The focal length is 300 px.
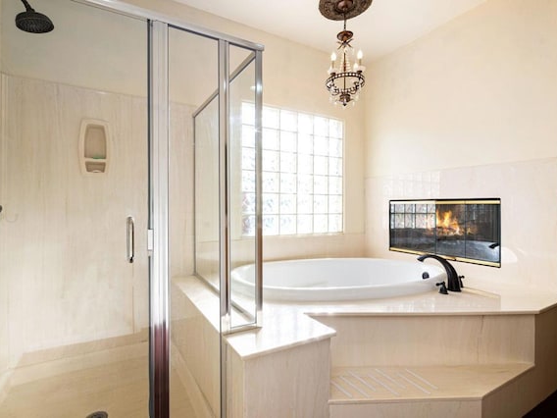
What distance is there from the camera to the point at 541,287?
226 centimetres

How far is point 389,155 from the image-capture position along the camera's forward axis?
3.41 m

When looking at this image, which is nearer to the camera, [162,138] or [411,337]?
[162,138]

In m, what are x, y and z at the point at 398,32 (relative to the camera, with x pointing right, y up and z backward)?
(1.19, 1.75, -3.01)

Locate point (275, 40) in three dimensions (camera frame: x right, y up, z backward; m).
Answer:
(-0.04, 1.71, -3.03)

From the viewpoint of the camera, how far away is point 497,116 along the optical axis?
2.52 meters

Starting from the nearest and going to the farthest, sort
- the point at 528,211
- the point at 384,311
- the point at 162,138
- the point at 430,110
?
the point at 162,138, the point at 384,311, the point at 528,211, the point at 430,110

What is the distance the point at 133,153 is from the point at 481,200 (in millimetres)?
2702

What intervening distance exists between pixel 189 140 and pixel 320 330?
111 centimetres

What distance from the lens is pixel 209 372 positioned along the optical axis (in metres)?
1.43

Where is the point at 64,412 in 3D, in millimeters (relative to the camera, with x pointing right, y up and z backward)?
(-981, -930, -1319)

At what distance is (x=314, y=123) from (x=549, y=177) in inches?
81.2

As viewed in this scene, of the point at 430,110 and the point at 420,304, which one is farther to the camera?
the point at 430,110

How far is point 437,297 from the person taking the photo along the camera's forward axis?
2056 millimetres

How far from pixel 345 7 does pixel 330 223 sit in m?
2.11

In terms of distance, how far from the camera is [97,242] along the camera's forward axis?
1.39m

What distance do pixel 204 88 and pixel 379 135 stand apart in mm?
2604

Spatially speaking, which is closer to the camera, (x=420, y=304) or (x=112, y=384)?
(x=112, y=384)

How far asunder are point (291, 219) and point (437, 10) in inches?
91.2

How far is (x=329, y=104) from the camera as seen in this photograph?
3.40 m

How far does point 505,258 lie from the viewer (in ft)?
8.07

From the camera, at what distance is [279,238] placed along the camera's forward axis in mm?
3080

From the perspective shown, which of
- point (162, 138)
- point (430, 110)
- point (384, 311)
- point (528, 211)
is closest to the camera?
point (162, 138)
